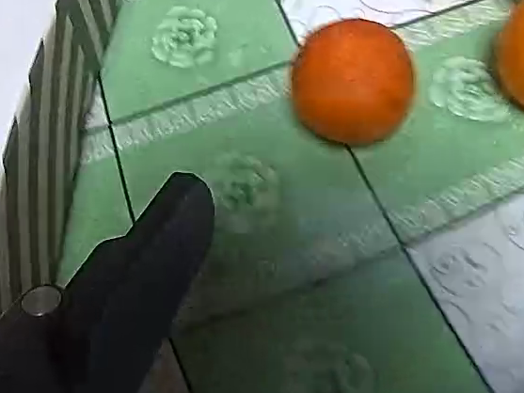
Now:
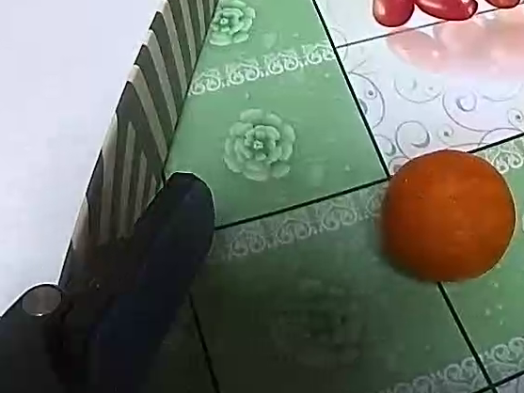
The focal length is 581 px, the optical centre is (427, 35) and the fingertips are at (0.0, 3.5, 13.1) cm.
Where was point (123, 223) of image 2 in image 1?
[63, 112]
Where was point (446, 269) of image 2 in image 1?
[356, 136]
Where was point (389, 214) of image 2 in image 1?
[302, 87]
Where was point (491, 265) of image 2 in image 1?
[400, 131]
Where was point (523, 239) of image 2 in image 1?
[431, 108]
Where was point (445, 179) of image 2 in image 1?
[356, 55]
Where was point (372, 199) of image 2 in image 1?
[286, 76]
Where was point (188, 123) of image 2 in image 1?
[122, 25]
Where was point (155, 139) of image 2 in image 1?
[92, 37]
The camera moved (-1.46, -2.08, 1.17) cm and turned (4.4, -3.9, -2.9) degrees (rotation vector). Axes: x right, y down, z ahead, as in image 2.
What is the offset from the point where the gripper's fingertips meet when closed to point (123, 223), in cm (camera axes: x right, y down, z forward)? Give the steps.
Match in image 1: (63, 112)
Lens distortion: too large to triangulate
Depth ≈ 11.4 cm
Right of the camera ≈ -6.9 cm
Down from the camera ≈ 4.3 cm
From the fingertips = (right, down, depth) - fingertips = (-6.9, 4.3, 11.4) - (0.0, 3.5, 13.1) = (-6.9, 0.8, -1.7) cm
Would the fingertips close on that exact spot? no
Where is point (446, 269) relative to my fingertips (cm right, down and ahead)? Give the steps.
Match in image 1: (356, 136)
Lens distortion: too large to triangulate
Depth ≈ 12.1 cm
Right of the camera ≈ 0.4 cm
Down from the camera ≈ 5.2 cm
From the fingertips = (right, down, depth) - fingertips = (0.4, 5.2, 12.1) - (0.0, 3.5, 13.1) = (0.4, 1.7, -1.0) cm
Would the fingertips close on that exact spot? maybe
